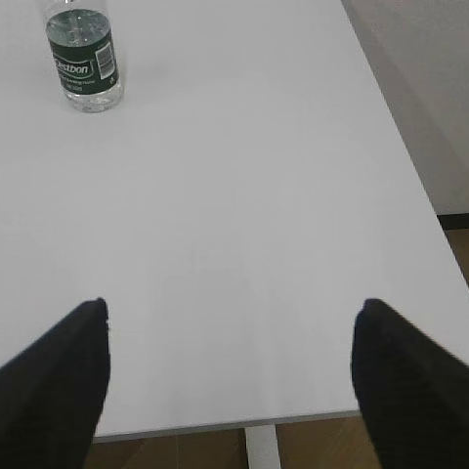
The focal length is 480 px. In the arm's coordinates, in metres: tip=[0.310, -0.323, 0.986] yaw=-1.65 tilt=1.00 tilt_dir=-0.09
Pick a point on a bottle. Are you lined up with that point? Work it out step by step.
Bottle: at (77, 26)
Spot straight below the gripper: (216, 445)
Gap right in the picture: about -0.120 m
Gap up in the picture: about 0.321 m
Picture right, in the arm's axes = (cos(yaw), sin(yaw)) = (cos(-1.65), sin(-1.65)) = (-0.079, -0.997)
Picture up, in the arm's axes = (-sin(yaw), cos(yaw)) = (0.997, -0.079)
Move = gap right * picture right + gap up * picture up = -0.120 * (-0.079, -0.997) + 0.321 * (0.997, -0.079) = (0.330, 0.094) m
New position = tip + move = (0.310, -0.323) + (0.330, 0.094) = (0.640, -0.229) m
Distance to move = sqrt(0.330^2 + 0.094^2) = 0.343 m
Lined up (within 0.02 m)? 0.343 >= 0.02, so no
